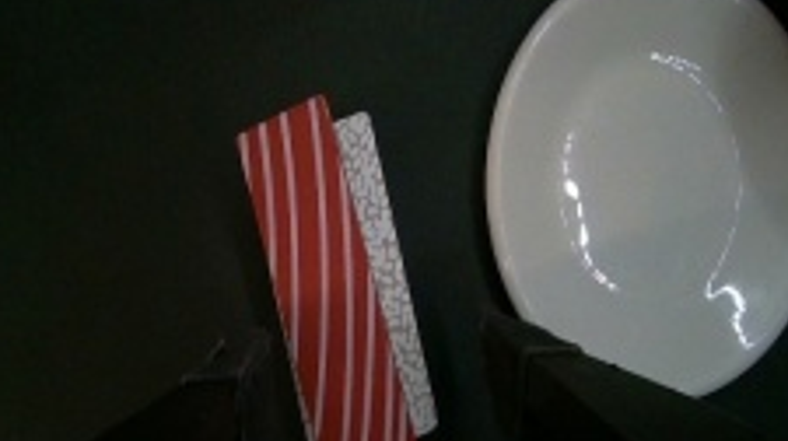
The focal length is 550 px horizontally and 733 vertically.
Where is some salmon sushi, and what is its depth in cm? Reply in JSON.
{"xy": [337, 292], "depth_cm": 14.7}
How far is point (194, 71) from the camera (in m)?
0.18
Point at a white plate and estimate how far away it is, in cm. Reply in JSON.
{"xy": [653, 169], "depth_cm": 17.0}
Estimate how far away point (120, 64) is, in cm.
17.9
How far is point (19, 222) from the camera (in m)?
0.18
